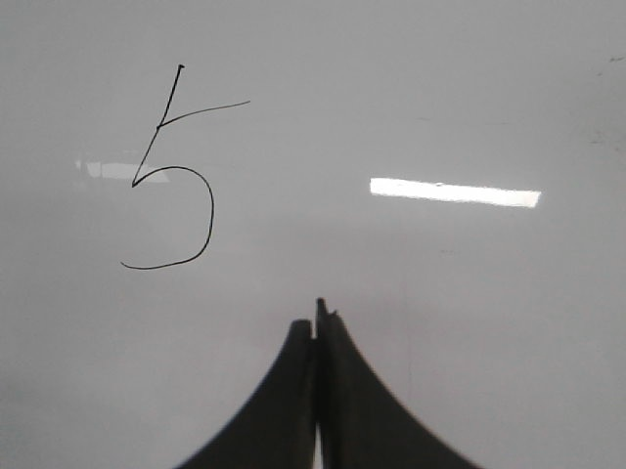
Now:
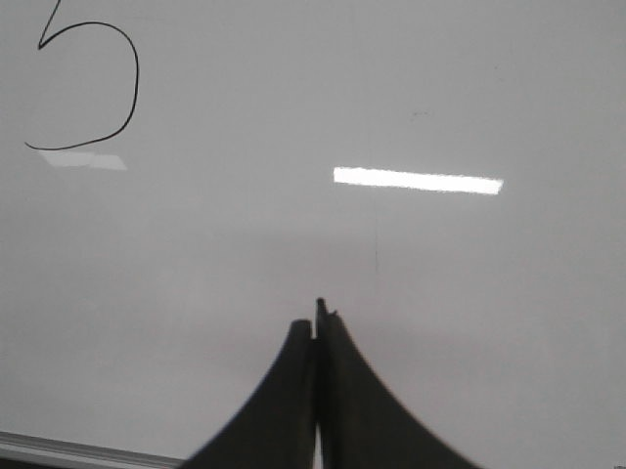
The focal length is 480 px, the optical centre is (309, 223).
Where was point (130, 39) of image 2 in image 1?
[207, 182]
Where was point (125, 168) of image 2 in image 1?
[202, 286]
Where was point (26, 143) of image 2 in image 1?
[123, 262]
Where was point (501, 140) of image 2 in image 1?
[517, 276]
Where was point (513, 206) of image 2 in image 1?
[528, 334]
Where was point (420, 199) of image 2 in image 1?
[448, 323]
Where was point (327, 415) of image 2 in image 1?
on the gripper
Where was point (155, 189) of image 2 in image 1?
[226, 304]
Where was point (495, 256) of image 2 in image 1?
[513, 375]
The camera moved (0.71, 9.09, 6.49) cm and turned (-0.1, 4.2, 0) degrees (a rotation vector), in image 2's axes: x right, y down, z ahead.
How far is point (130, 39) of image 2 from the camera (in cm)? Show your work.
Match in image 1: (207, 182)
Lens distortion: small
With the camera's turn undone = (207, 182) rotated by (0.1, -4.2, 0) degrees = (170, 180)
Disparity in y = 180 - 39 = 141 px
Pixels from centre = 180 - 223 = -43 px
Depth = (focal length × move down - pixels from centre × move ahead) / disparity = (480 × 9.09 - (-43) × 6.49) / 141 = (4363.2 - (-279.07)) / 141 = 4642.27 / 141 = 32.9 cm
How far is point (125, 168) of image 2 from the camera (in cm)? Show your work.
Match in image 1: (202, 286)
Lens distortion: small
With the camera's turn undone = (202, 286) rotated by (0.1, -4.2, 0) degrees = (164, 286)
Disparity in y = 286 - 168 = 118 px
Pixels from centre = 286 - 223 = 63 px
Depth = (focal length × move down - pixels from centre × move ahead) / disparity = (480 × 9.09 - 63 × 6.49) / 118 = (4363.2 - 408.87) / 118 = 3954.33 / 118 = 33.5 cm
